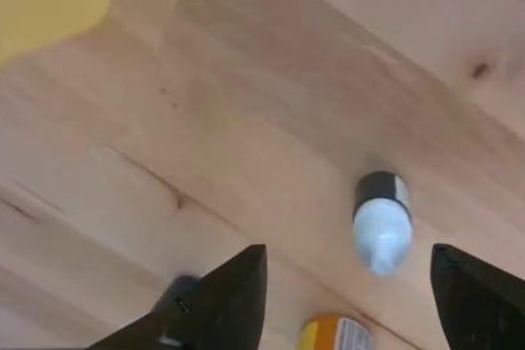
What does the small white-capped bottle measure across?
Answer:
1.7cm
